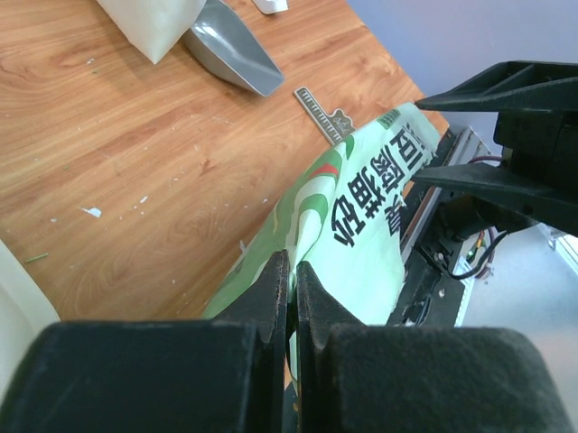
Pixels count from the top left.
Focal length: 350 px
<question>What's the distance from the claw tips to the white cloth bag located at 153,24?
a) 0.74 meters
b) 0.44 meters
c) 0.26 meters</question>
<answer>c) 0.26 meters</answer>
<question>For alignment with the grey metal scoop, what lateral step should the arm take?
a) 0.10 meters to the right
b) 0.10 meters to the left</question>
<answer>b) 0.10 meters to the left</answer>
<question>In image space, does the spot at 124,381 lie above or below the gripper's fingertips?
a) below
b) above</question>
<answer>a) below</answer>
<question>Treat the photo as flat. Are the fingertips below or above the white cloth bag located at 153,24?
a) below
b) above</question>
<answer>a) below</answer>
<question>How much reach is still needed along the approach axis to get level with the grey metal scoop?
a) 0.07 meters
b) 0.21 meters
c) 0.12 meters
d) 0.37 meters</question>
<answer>d) 0.37 meters</answer>
